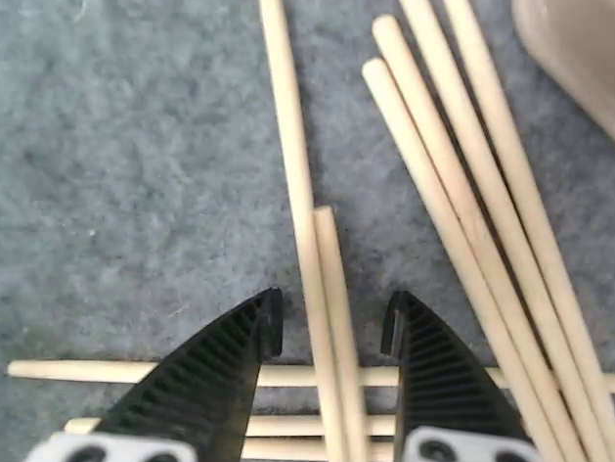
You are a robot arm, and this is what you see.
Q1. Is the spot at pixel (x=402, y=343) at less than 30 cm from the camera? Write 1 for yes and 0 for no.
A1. 1

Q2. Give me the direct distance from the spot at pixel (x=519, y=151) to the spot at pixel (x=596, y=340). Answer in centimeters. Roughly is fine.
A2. roughly 7 cm

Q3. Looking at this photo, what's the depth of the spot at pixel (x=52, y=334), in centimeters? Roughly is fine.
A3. Roughly 14 cm from the viewpoint.

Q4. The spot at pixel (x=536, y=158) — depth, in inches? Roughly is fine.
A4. It's about 5 in away.

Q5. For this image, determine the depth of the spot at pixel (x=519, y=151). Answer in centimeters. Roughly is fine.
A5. It's 12 cm away.

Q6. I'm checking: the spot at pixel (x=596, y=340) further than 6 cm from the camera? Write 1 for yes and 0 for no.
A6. 1

